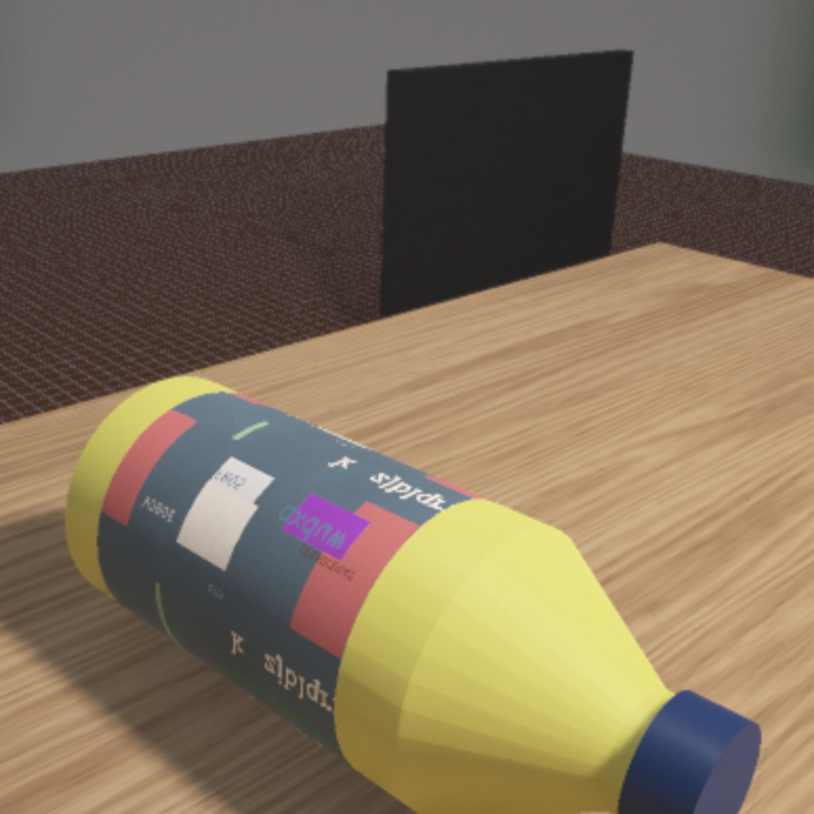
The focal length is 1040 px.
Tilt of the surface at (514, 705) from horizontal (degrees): 63 degrees
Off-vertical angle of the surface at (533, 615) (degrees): 54 degrees
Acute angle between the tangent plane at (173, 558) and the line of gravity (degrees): 19 degrees
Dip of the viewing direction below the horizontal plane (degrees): 24 degrees
